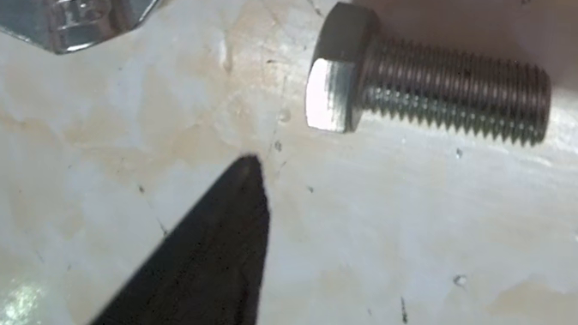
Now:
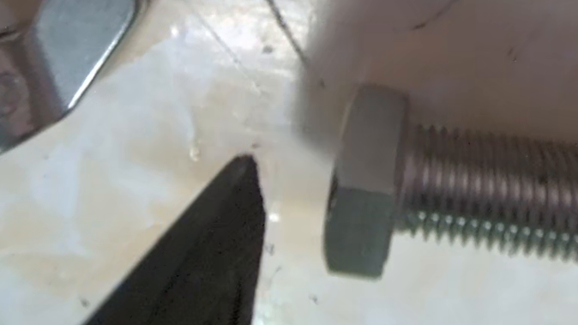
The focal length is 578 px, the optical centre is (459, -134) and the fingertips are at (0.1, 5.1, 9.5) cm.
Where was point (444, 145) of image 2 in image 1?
[397, 49]
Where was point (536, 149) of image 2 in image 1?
[468, 57]
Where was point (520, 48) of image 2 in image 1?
out of view
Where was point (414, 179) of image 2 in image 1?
[372, 70]
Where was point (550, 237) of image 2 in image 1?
[472, 117]
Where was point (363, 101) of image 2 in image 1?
[339, 10]
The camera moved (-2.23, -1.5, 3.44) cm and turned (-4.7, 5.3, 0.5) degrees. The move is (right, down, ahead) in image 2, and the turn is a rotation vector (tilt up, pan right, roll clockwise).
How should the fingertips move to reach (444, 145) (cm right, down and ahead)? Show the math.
Match in image 1: (397, 49)
Lens distortion: small
With the camera's turn undone = (397, 49) rotated by (4.7, -5.3, -0.5) degrees = (346, 1)
Parallax in y = 1 - 145 = -144 px
Pixels from centre = 1 - (-134) = 135 px
Depth = (focal length · move down - pixels from centre · move ahead) / parallax = (578 · (-1.5) - 135 · 3.44) / (-144) = (-867 - 464.4) / (-144) = -1331.4 / (-144) = 9.2 cm
Right of the camera ≈ -0.2 cm
Down from the camera ≈ 4.2 cm
Offset = (right, down, depth) - fingertips = (-0.2, 4.2, 9.2) - (0.1, 5.1, 9.5) = (-0.3, -0.9, -0.3) cm
Between the fingers? yes
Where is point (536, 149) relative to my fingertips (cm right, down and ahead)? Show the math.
Match in image 1: (468, 57)
Lens distortion: small
With the camera's turn undone = (468, 57) rotated by (4.7, -5.3, -0.5) degrees = (416, 6)
Parallax in y = 6 - 149 = -143 px
Pixels from centre = 6 - (-134) = 140 px
Depth = (focal length · move down - pixels from centre · move ahead) / parallax = (578 · (-1.5) - 140 · 3.44) / (-143) = (-867 - 481.6) / (-143) = -1348.6 / (-143) = 9.4 cm
Right of the camera ≈ 1.3 cm
Down from the camera ≈ 4.3 cm
Offset = (right, down, depth) - fingertips = (1.3, 4.3, 9.4) - (0.1, 5.1, 9.5) = (1.2, -0.8, -0.1) cm
Between the fingers? yes
